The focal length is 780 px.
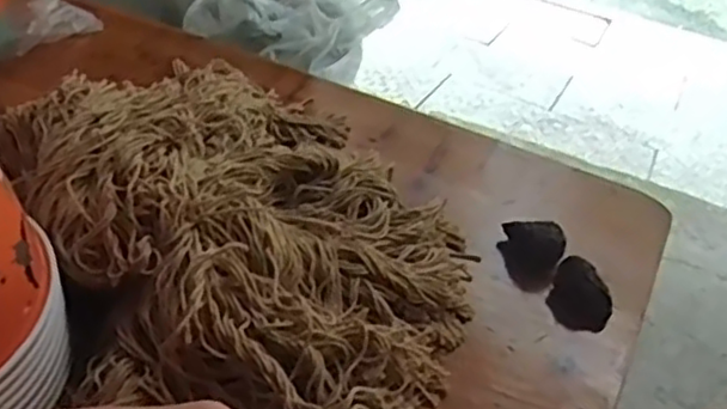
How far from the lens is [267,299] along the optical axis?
41.8cm

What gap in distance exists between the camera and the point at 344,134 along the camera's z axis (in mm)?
606

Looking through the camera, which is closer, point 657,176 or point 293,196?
point 293,196

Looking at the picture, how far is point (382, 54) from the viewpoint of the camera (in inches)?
78.35

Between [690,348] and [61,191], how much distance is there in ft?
3.80

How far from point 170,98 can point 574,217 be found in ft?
0.99

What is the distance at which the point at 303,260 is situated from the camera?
0.45 metres

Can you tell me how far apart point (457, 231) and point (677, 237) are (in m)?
1.10

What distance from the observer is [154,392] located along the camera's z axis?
0.40 metres

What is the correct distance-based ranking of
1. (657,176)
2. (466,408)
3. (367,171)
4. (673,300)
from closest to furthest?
(466,408), (367,171), (673,300), (657,176)

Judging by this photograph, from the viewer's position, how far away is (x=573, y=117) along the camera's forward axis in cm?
196.8

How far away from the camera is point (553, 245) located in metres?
0.51

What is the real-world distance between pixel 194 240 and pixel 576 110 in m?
1.72

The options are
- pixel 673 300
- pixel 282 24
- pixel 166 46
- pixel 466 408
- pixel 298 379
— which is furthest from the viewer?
pixel 673 300

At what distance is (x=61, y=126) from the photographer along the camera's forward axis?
496mm

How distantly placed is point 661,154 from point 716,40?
0.89 metres

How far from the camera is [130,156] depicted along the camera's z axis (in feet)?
1.52

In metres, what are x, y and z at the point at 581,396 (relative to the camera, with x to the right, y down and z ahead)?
(0.127, 0.112, 0.450)

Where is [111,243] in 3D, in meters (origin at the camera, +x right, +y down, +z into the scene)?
(-0.141, 0.022, 0.436)

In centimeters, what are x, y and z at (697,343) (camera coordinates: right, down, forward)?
(57.1, 23.8, 131.7)

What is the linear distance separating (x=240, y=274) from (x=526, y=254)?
0.669 feet

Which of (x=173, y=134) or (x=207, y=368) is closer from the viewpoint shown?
(x=207, y=368)

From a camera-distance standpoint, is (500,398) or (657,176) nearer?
(500,398)
